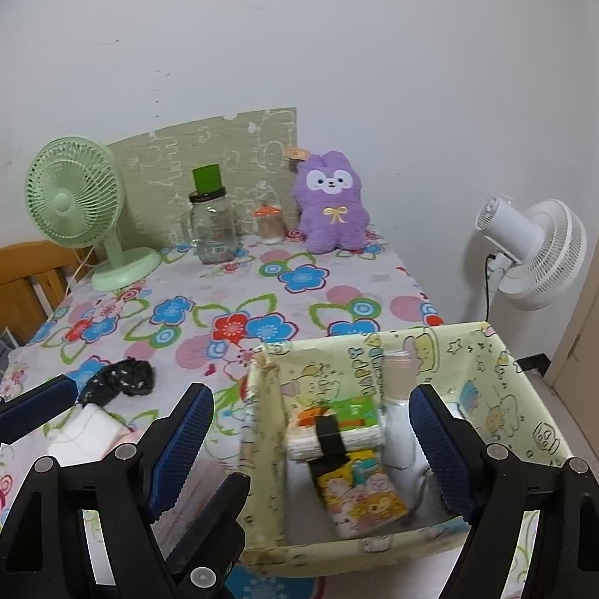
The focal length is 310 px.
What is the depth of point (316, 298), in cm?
45.6
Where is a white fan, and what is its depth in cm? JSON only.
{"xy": [535, 254], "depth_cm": 56.0}
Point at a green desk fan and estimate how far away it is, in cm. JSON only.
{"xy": [76, 199], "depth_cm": 39.2}
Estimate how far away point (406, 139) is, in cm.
60.6
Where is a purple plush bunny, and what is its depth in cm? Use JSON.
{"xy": [333, 204], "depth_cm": 55.8}
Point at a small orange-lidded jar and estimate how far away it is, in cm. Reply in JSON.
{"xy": [269, 224], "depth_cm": 61.3}
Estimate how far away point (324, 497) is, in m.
0.191
